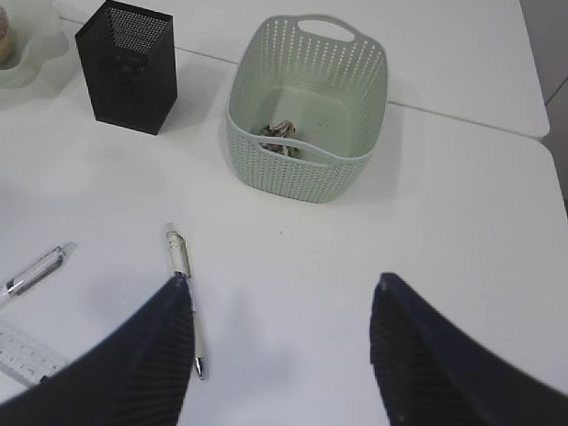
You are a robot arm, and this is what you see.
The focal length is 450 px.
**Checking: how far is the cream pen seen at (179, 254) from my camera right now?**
~42 cm

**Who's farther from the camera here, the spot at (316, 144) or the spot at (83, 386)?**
the spot at (316, 144)

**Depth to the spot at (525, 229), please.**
~50 cm

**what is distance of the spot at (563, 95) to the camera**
~112 cm

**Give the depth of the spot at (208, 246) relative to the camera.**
~44 cm

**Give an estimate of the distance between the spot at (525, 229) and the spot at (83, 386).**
~52 cm

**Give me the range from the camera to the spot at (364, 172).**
~52 cm

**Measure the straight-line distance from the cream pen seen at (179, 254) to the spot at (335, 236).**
~16 cm

